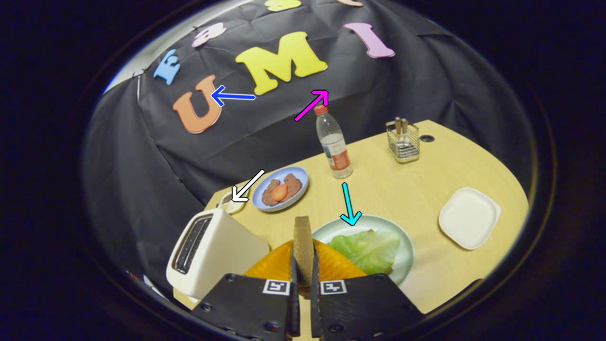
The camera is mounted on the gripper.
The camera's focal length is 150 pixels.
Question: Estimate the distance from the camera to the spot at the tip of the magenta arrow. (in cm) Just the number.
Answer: 59.4

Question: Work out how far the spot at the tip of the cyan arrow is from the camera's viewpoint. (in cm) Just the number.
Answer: 28.7

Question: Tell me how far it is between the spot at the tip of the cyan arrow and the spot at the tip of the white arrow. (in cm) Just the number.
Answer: 47.4

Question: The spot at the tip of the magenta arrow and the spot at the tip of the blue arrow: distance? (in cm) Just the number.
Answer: 56.2

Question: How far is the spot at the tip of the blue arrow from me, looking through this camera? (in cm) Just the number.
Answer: 56.2

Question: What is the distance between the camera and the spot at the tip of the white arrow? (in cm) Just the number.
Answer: 55.8

